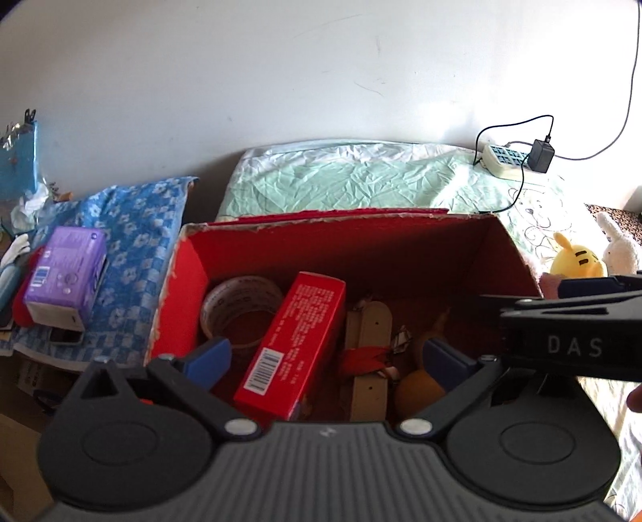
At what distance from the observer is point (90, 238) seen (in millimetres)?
325

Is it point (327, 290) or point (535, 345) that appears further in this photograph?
point (327, 290)

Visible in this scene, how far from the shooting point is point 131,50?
0.36m

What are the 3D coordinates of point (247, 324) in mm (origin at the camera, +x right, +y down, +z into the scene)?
(-88, 59, 302)

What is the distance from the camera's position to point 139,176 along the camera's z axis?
57.5 centimetres

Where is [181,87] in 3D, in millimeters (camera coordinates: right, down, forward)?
(-288, -347, 446)

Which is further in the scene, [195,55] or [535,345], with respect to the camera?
[195,55]

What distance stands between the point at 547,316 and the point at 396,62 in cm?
53.6

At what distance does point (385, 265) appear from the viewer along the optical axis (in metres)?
0.28

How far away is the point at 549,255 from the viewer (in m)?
0.38

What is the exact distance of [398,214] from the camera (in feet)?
0.78

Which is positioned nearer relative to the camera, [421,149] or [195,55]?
[195,55]

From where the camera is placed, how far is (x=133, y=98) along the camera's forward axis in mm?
438

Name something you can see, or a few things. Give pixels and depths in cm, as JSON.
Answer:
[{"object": "red box", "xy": [510, 257], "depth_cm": 22.4}]

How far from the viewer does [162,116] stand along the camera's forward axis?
1.584 feet

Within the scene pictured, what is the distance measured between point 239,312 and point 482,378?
267mm

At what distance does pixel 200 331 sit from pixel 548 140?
26.13 inches
